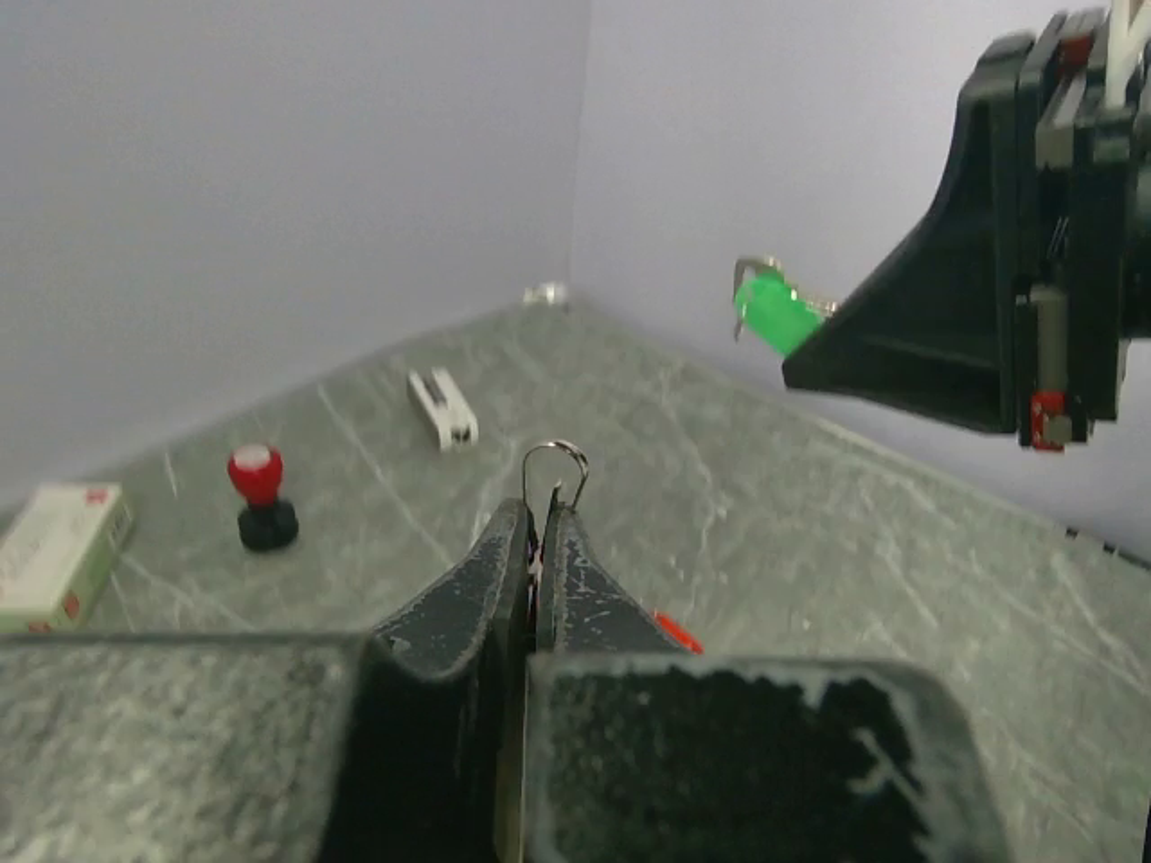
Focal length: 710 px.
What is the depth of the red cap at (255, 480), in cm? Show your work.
True span ≈ 4.3 cm
Edge pixels: (255, 444), (255, 506)
Apparent span = 506 - 444 = 62 px
Depth = focal length * true span / apparent span = 710 * 4.3 / 62 = 49.2 cm
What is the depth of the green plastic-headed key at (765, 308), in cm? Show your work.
True span ≈ 3.0 cm
Edge pixels: (740, 284), (801, 343)
Apparent span = sqrt((801 - 740)^2 + (343 - 284)^2) = 85 px
Depth = focal length * true span / apparent span = 710 * 3.0 / 85 = 25.1 cm
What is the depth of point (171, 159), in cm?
52.9
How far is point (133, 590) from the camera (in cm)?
47.2
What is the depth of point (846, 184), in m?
0.67
